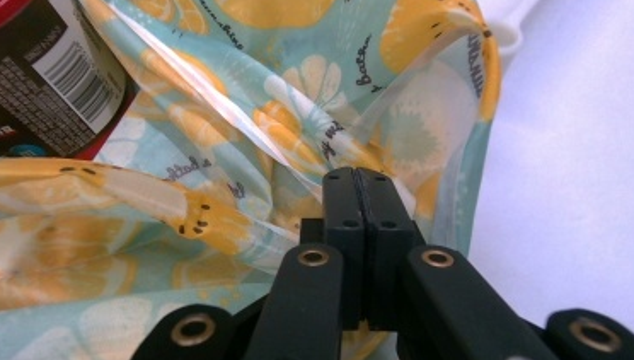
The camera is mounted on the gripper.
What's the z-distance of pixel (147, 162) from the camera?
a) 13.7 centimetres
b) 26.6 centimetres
a) 13.7 centimetres
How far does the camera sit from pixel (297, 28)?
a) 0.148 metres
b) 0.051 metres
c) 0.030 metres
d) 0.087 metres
a) 0.148 metres
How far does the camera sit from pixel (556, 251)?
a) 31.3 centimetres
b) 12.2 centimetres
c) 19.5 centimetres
b) 12.2 centimetres
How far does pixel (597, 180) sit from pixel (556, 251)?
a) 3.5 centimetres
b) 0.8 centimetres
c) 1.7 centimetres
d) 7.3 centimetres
a) 3.5 centimetres
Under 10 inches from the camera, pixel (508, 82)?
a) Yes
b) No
a) Yes
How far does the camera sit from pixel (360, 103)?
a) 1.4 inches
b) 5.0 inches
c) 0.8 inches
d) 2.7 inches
b) 5.0 inches
